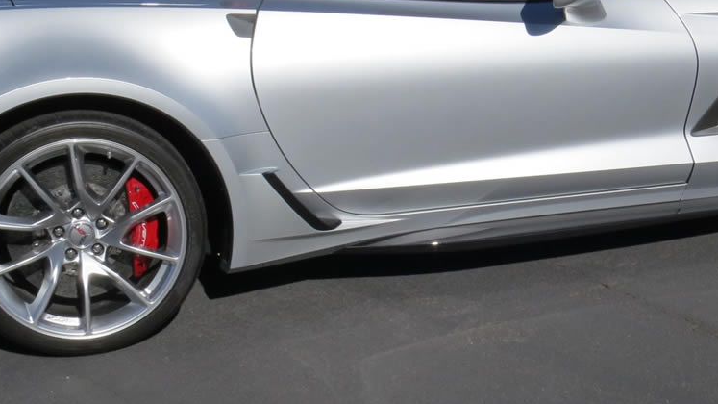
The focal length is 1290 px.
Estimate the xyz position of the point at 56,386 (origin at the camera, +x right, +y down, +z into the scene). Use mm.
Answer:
(-881, 536, 3852)

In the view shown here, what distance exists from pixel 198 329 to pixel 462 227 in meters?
0.92

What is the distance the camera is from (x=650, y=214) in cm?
444

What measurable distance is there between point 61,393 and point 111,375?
164 millimetres

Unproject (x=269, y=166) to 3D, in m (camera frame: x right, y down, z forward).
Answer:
(-0.28, -0.11, 4.03)

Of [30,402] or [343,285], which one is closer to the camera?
[30,402]

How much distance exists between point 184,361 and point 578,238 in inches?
65.7

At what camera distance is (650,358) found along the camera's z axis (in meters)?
3.83

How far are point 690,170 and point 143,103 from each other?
6.13ft

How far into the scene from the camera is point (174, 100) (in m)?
3.89

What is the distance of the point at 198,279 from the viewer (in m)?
4.63

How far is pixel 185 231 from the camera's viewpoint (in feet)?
13.1

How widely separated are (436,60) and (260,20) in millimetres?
571

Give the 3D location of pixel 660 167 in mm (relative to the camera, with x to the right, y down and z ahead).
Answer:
(1034, -116, 4366)

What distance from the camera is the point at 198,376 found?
387 centimetres

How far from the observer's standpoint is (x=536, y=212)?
431 centimetres

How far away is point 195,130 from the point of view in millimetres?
3920

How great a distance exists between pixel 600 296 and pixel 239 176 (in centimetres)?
127

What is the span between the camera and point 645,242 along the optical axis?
15.7ft
